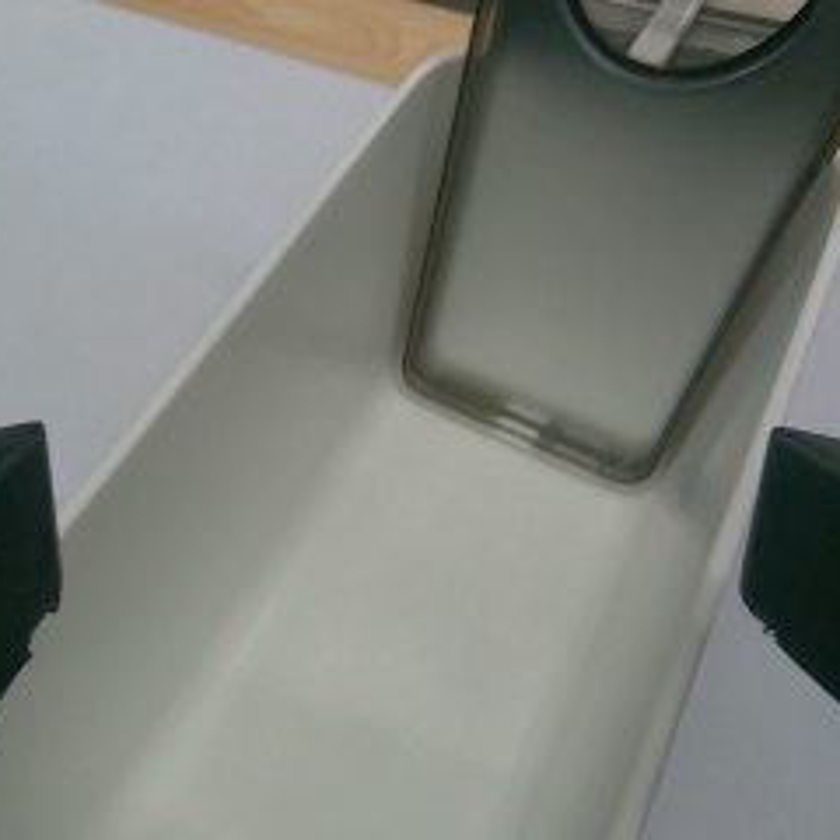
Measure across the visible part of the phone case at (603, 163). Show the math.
Real size ≈ 8.0 cm
Opposite edges: (459, 92), (772, 248)
Size in the image = sqrt((772 - 459)^2 + (248 - 92)^2) = 350 px
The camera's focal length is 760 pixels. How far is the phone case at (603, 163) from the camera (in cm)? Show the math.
Distance = focal length * real size / size in the image = 760 * 8.0 / 350 = 17.4 cm
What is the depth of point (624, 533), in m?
0.215
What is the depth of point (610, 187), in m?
0.179
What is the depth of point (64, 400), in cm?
25.8
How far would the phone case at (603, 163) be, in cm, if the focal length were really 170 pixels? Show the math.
Distance = focal length * real size / size in the image = 170 * 8.0 / 350 = 3.9 cm
